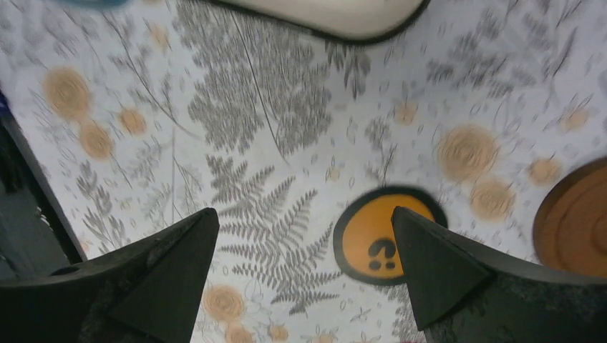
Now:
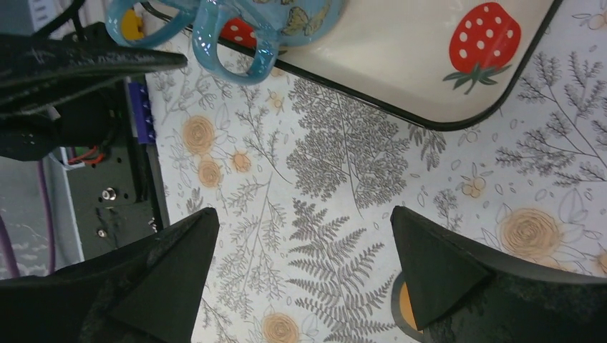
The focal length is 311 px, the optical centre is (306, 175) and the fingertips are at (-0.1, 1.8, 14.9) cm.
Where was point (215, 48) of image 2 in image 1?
out of view
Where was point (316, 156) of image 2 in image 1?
[222, 99]
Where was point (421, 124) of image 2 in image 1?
[340, 40]
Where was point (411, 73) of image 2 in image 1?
out of view
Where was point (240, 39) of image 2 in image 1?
out of view
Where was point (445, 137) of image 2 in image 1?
[369, 55]
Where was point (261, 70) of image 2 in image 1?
out of view
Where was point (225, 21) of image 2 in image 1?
out of view
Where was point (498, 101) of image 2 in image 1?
[424, 1]
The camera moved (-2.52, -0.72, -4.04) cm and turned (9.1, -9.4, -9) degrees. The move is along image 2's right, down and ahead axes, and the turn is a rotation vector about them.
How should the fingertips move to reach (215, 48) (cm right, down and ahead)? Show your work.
In image 1: out of view, so can't triangulate
Estimated depth ≈ 19.0 cm
Right of the camera = (x - centre x) * depth / focal length = (215 - 306) * 19.0 / 311 = -5.6 cm
Down from the camera = (y - centre y) * depth / focal length = (48 - 175) * 19.0 / 311 = -7.8 cm
From the fingertips = (right, down, depth) - fingertips = (-5.6, -7.8, 19.0) - (-0.1, 1.8, 14.9) = (-5.5, -9.6, 4.1) cm
Is that point where the fingertips would close? no
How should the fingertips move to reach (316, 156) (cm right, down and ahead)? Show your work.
In image 1: (222, 99)
Lens distortion: small
Corrected for the turn = (222, 99) rotated by (-9.1, 9.4, 9) degrees = (285, 143)
Parallax in x = 285 - 316 = -31 px
Pixels from centre = 285 - 306 = -21 px
Depth = (focal length * move right - pixels from centre * move ahead) / parallax = (311 * (-2.52) - (-21) * (-4.04)) / (-31) = (-783.72 - 84.84) / (-31) = -868.56 / (-31) = 28.0 cm
Right of the camera = (x - centre x) * depth / focal length = (316 - 306) * 28.0 / 311 = 0.9 cm
Down from the camera = (y - centre y) * depth / focal length = (156 - 175) * 28.0 / 311 = -1.7 cm
From the fingertips = (right, down, depth) - fingertips = (0.9, -1.7, 28.0) - (-0.1, 1.8, 14.9) = (1.0, -3.5, 13.1) cm
Is that point where the fingertips would close? no
